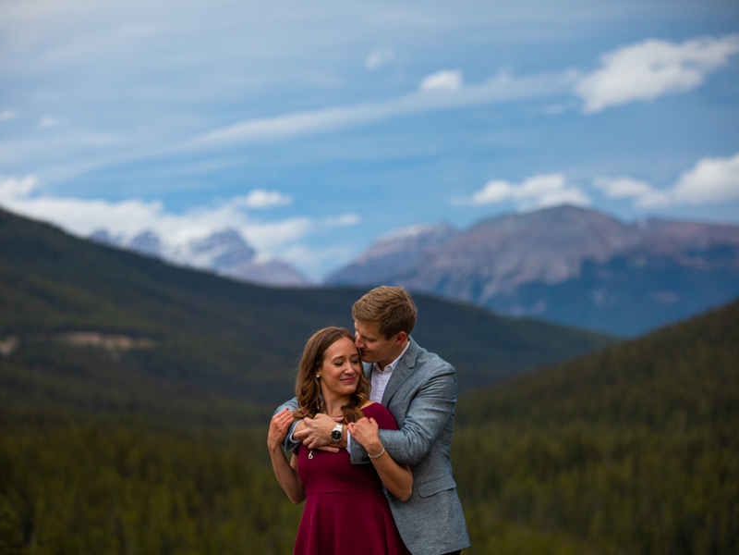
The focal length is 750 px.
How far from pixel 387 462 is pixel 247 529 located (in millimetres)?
69301

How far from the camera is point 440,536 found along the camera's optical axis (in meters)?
6.47

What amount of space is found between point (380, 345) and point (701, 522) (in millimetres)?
78280

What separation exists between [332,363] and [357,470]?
37.5 inches

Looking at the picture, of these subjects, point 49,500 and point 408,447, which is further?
point 49,500

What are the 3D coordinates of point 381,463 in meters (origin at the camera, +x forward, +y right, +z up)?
(6.21, 0.10, -1.54)

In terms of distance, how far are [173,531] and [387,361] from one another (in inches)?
2603

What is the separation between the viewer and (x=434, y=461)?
6615mm

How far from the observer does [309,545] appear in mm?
6609

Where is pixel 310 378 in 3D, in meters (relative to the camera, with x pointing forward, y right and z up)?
(6.84, -0.53, -0.92)

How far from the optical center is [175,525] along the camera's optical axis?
68.3m

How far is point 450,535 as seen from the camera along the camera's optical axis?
6.49 metres

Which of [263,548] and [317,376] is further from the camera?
[263,548]

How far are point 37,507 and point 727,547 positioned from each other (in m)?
62.9

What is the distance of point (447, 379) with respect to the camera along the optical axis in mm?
6638

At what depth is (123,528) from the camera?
212ft

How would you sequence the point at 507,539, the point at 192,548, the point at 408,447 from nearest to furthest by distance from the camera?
the point at 408,447 < the point at 192,548 < the point at 507,539

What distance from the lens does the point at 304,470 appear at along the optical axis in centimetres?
664

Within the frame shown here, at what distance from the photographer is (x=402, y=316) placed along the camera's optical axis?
6612 mm

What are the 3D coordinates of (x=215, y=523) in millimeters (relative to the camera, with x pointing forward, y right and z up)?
(78276, -15958, -25497)

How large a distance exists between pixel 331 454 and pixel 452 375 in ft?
4.13

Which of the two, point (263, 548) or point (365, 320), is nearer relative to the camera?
point (365, 320)

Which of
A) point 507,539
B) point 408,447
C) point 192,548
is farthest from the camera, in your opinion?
point 507,539
